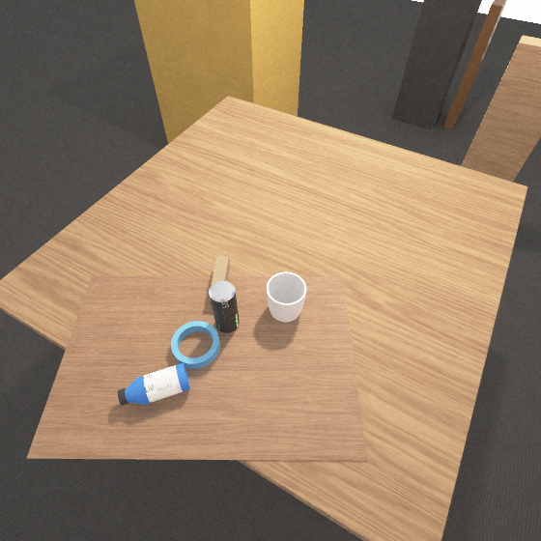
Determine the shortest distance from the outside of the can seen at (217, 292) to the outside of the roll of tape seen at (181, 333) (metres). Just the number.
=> 0.008
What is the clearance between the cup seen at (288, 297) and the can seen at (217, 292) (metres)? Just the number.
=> 0.067
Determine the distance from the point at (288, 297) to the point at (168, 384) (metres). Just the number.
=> 0.336
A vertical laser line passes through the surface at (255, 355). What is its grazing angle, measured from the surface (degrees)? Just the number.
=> 90
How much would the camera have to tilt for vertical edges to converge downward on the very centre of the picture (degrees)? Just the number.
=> 38
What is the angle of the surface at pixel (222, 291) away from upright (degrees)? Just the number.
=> 90
